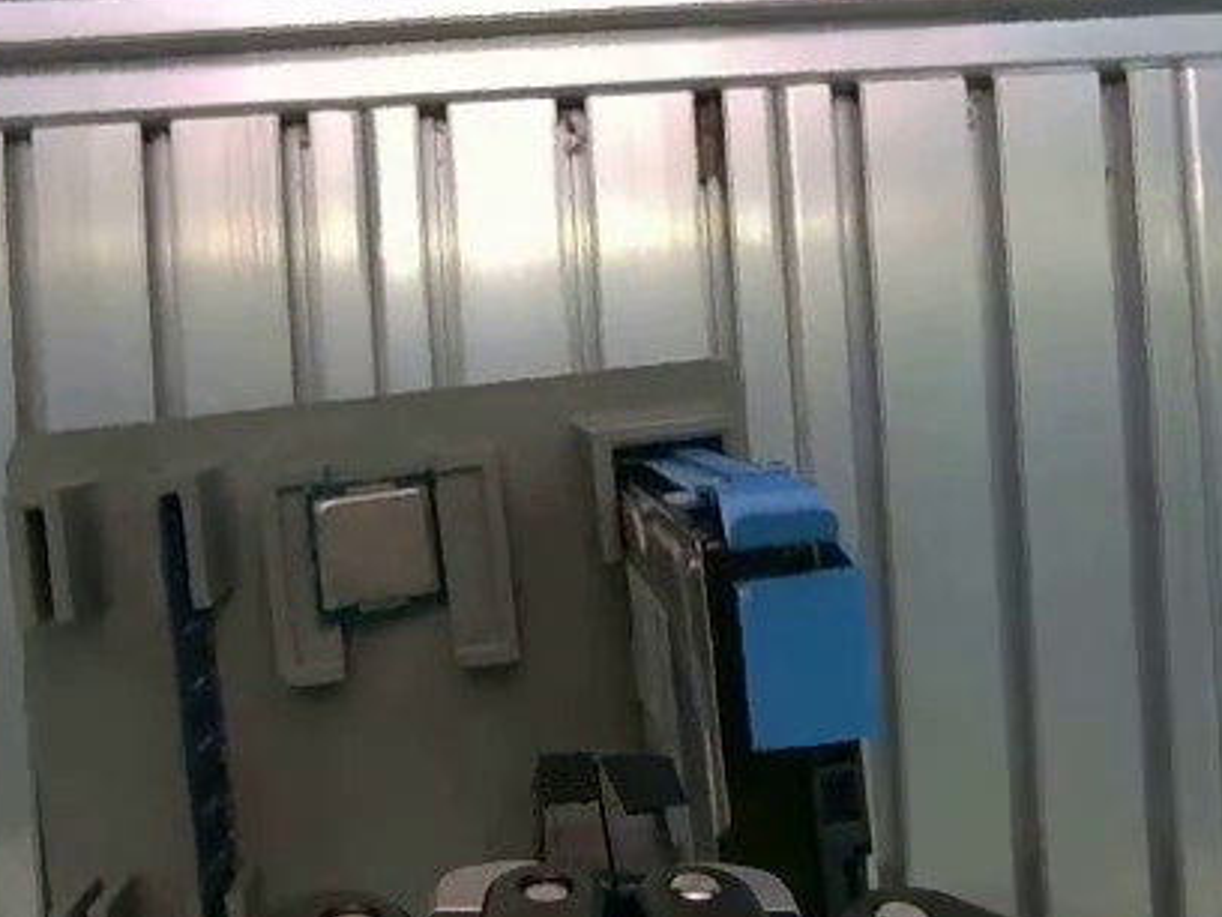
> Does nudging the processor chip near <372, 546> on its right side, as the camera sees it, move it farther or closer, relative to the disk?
farther
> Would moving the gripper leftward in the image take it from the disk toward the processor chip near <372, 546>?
yes
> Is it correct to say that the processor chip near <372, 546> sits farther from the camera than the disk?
yes
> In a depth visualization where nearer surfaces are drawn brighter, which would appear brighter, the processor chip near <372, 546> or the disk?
the disk
